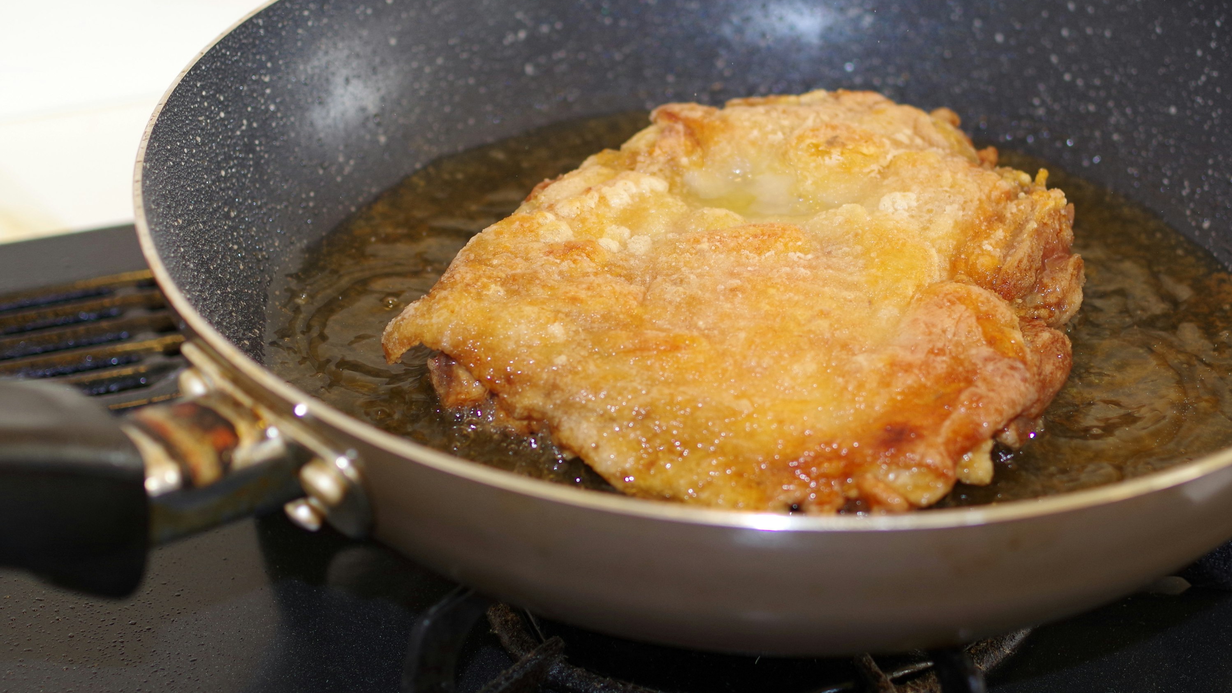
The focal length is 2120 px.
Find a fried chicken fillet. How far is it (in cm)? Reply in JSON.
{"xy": [768, 305], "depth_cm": 45.7}
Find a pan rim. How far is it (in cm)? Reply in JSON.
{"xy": [787, 518], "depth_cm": 36.5}
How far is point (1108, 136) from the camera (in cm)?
58.3
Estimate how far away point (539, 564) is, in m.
0.38
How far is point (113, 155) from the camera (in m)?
0.63
